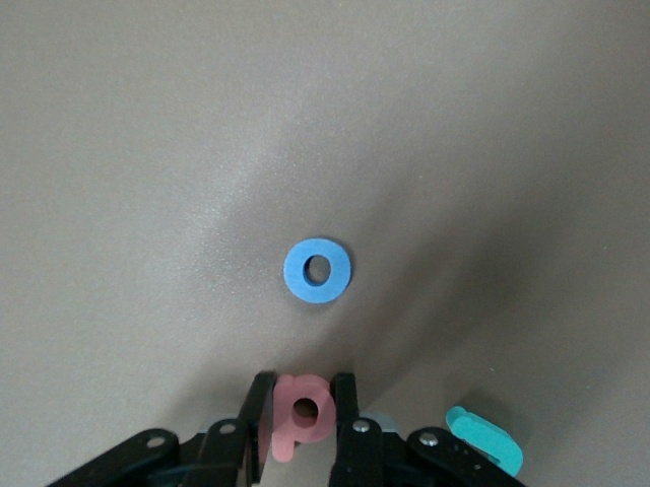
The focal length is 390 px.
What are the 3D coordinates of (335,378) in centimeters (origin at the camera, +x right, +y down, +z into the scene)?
(0.3, 5.2, 15.5)

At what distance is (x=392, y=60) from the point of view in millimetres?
150

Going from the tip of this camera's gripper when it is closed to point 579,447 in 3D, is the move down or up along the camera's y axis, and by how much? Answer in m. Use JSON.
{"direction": "down", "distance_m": 0.019}

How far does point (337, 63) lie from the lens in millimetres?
150

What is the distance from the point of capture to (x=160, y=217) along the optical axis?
0.155 m

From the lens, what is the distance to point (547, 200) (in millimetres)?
152

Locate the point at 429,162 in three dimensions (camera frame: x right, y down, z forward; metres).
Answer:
(0.039, -0.033, 0.152)

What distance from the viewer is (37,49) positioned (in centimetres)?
15.1

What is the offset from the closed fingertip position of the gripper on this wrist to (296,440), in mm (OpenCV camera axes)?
(-2, 11, -15)

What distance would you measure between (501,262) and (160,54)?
155mm

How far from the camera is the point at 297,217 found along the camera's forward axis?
0.154m

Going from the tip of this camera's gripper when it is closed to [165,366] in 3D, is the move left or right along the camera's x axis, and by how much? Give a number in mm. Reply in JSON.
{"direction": "left", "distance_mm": 56}

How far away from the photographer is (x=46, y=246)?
15.6 centimetres

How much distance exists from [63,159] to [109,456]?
113mm

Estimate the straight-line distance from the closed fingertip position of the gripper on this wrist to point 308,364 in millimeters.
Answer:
17

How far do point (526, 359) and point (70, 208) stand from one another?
0.627ft

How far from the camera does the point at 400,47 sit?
149mm

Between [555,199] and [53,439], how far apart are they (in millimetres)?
224

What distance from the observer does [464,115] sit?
0.494 ft

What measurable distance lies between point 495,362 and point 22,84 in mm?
216

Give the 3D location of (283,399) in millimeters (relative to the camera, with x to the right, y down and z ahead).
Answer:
(-17, 58, 150)

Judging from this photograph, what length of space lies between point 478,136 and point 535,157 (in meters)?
0.024
